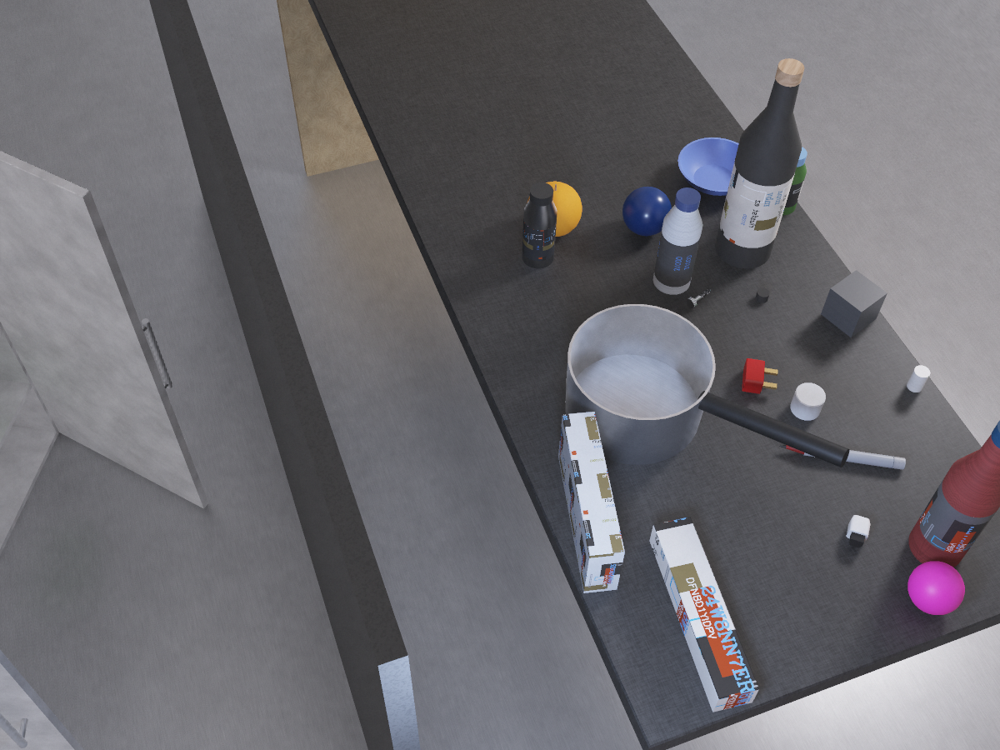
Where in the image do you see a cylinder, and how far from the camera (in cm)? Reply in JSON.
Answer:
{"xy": [807, 401], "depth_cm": 133.6}

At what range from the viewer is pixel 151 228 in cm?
248.2

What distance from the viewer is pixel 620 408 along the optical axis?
1358 millimetres

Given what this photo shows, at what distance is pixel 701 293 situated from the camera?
1.466 metres

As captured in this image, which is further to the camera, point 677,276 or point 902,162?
point 902,162

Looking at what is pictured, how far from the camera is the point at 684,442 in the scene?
4.307 feet

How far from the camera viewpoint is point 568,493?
1259 mm

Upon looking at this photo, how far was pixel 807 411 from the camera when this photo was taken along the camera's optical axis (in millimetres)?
1340

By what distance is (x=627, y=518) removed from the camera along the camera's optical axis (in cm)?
127.0

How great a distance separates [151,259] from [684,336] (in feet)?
4.833

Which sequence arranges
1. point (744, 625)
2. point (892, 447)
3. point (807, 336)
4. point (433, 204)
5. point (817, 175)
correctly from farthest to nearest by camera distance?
point (817, 175) → point (433, 204) → point (807, 336) → point (892, 447) → point (744, 625)

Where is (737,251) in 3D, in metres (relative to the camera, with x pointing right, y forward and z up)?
(0.315, 1.485, 0.164)

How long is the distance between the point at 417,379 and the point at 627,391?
36.30 inches

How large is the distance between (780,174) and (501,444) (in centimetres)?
92.6

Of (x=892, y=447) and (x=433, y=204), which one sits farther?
(x=433, y=204)

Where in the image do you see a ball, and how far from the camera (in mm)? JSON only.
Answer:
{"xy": [646, 211], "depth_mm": 1490}

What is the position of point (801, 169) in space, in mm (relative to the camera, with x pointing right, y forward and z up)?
(407, 1511, 277)

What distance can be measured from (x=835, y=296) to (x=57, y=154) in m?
1.941

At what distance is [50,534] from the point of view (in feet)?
6.614
